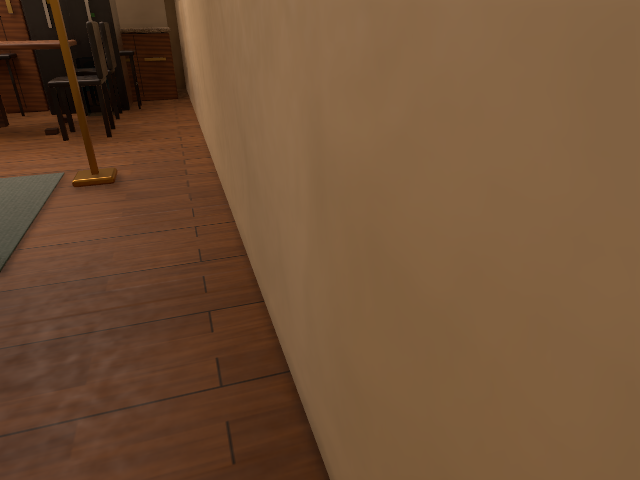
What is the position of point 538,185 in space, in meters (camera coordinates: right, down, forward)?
(0.139, -0.035, 0.287)

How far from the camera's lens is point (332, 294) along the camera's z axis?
0.78 meters

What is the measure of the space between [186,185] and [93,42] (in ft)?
6.21

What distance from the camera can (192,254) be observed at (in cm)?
200.8

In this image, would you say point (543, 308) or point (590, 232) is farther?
point (543, 308)

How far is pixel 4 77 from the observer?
512.2 cm

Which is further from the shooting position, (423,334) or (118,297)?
(118,297)

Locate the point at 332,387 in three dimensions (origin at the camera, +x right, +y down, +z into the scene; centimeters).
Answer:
(2.4, 28.5, 87.3)

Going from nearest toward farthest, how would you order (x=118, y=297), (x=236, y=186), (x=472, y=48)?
(x=472, y=48)
(x=118, y=297)
(x=236, y=186)

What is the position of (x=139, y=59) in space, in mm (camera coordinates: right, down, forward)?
(-2316, -2316, 5790)

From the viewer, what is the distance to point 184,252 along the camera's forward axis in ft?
6.65

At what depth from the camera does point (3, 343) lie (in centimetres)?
146.2

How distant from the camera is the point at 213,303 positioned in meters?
1.66

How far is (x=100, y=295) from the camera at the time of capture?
1.71 m

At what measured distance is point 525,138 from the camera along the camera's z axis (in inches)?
11.51

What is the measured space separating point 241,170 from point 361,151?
4.168 ft

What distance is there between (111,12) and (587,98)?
19.002ft

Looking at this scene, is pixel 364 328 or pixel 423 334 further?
pixel 364 328

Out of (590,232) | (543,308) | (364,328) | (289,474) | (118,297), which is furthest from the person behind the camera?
(118,297)

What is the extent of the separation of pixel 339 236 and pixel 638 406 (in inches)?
19.09

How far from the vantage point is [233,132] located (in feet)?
6.05

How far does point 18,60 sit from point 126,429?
18.081 feet

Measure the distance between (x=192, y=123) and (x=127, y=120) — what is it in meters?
0.78
